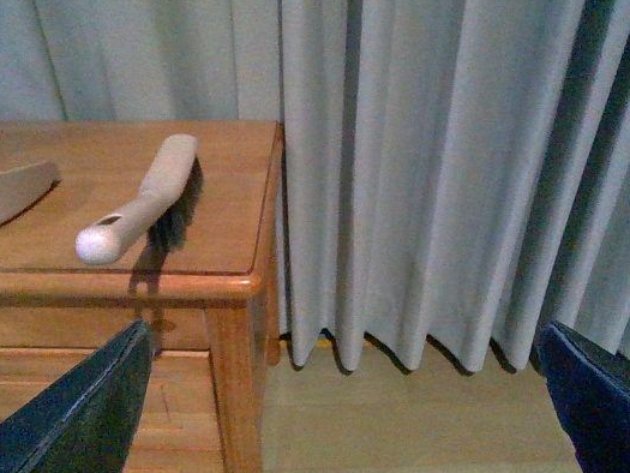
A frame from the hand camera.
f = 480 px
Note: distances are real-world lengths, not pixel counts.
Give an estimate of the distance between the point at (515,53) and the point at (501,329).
23.0 inches.
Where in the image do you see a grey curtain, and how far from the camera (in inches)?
(460,142), 28.7 inches
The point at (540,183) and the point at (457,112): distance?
8.7 inches.
